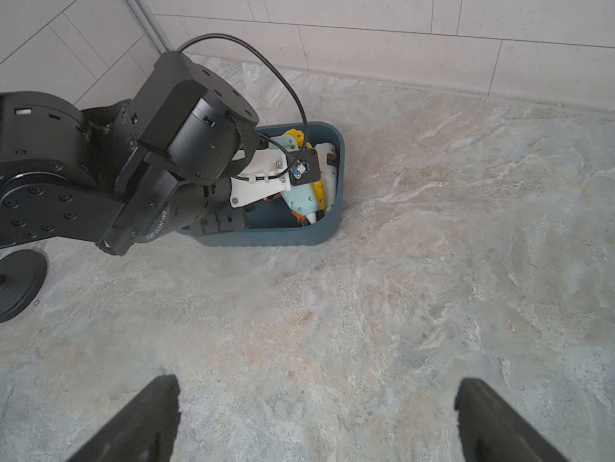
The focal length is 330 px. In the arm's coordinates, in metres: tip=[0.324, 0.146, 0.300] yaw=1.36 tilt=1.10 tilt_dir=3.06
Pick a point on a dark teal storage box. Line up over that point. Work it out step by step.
Dark teal storage box: at (270, 231)
Going straight down, the gripper lands at: (385, 437)
Offset right in the image ~ -0.118 m
Offset up in the image ~ 0.198 m
Image right, in the arm's axes = (cos(yaw), sin(yaw)) = (cos(1.36), sin(1.36)) = (0.209, 0.978)
Image up, in the arm's axes = (-sin(yaw), cos(yaw)) = (-0.978, 0.209)
Move = offset right * image right + offset up * image up = -0.118 * (0.209, 0.978) + 0.198 * (-0.978, 0.209) = (-0.218, -0.074) m
Target = tip + move = (0.324, 0.146) + (-0.218, -0.074) = (0.106, 0.072) m
Distance to move = sqrt((-0.218)**2 + (-0.074)**2) = 0.230 m
Lined up already (within 0.02 m)? 0.230 >= 0.02, so no
